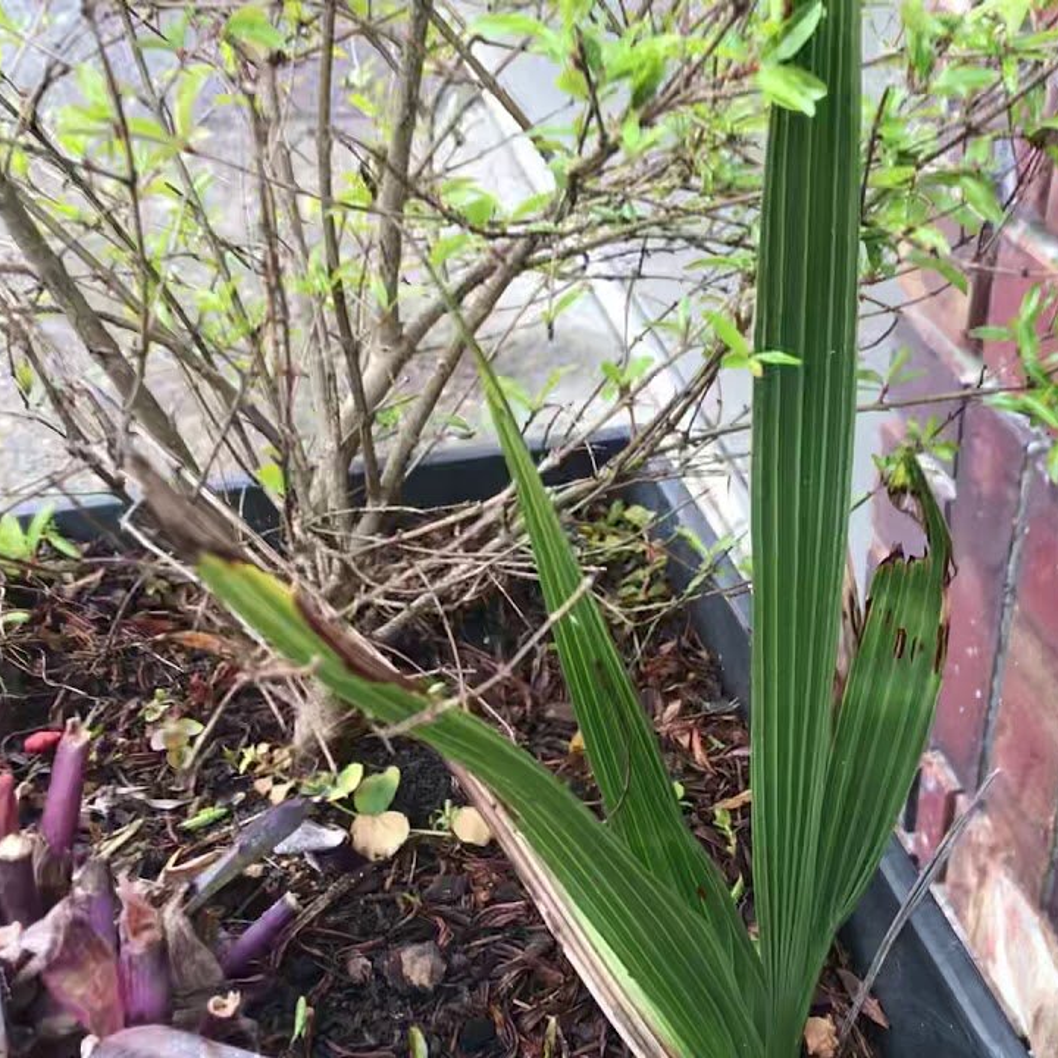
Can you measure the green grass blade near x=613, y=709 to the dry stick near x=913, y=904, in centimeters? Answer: 15.0cm
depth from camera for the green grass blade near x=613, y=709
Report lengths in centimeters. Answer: 57.8cm
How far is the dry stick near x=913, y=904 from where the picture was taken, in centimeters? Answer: 65.6cm
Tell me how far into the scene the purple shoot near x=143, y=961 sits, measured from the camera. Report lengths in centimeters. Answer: 64.5cm
